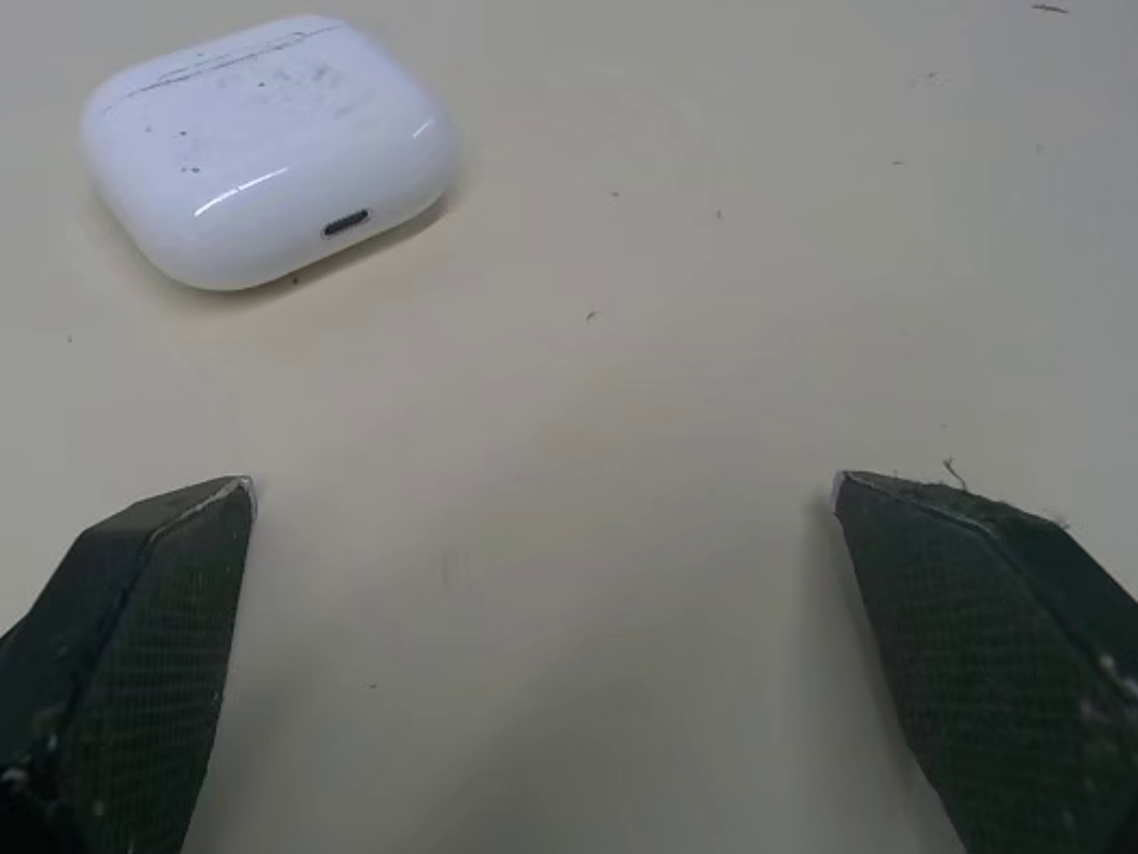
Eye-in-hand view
Query: Estimate the case's real width, not how big it looks in the image. [meters] Round it.
Result: 0.05
